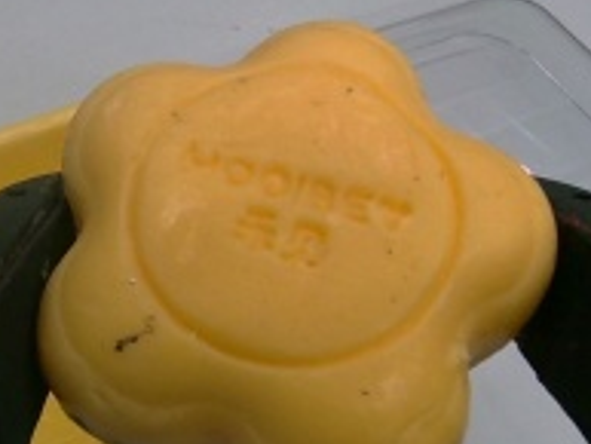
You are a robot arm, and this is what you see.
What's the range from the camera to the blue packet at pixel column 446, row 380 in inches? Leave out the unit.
Not visible.

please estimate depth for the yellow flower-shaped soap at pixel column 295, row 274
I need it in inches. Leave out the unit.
3.1

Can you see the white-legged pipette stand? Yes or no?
No.

